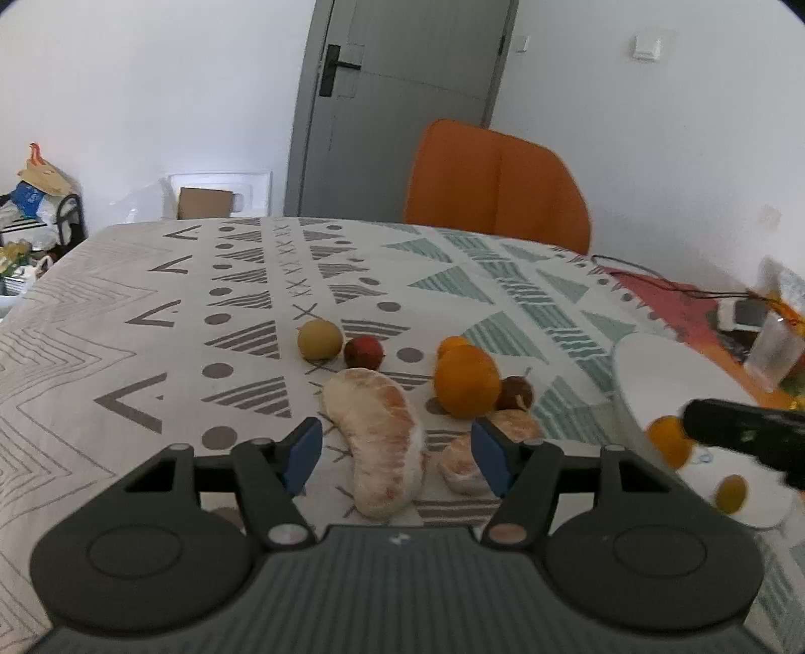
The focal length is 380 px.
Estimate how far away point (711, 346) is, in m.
0.417
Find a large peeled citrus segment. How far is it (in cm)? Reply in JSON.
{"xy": [378, 438], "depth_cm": 17.5}
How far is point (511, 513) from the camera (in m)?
0.066
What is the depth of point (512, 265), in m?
0.427
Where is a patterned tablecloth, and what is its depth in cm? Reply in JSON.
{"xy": [151, 327], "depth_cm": 22.0}
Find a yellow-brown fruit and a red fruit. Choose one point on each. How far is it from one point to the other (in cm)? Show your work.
Yellow-brown fruit: at (320, 340), depth ≈ 22.4 cm
Red fruit: at (364, 352), depth ≈ 22.3 cm
Difference in the image plane ≈ 2.8 cm
Depth difference = 22.4 − 22.3 = 0.1 cm
Distance = √(difference in the image plane² + depth difference²) = √(2.8² + 0.1²) = 2.8 cm
